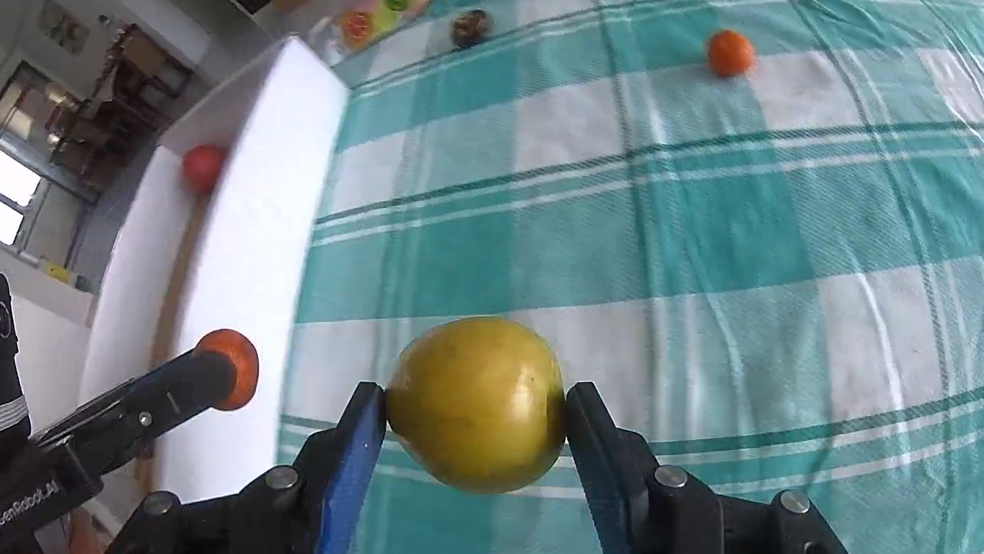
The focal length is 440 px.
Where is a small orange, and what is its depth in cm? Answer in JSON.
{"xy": [729, 52], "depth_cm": 23.0}
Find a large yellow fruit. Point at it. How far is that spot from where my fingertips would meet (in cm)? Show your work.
Where the fingertips would meet: pixel (477, 401), depth ≈ 12.9 cm
Large yellow fruit: pixel (476, 396), depth ≈ 10.0 cm
Forward = object depth − fingertip depth = 10.0 − 12.9 = -2.9 cm
Right of the fingertips ≈ 0.0 cm
Down from the fingertips ≈ -1.0 cm
Distance = √(forward² + right² + down²) = √((-2.9)² + 0.0² + (-1.0)²) = 3.1 cm
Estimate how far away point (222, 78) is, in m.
2.560
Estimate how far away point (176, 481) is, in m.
0.220
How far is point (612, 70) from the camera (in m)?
0.294
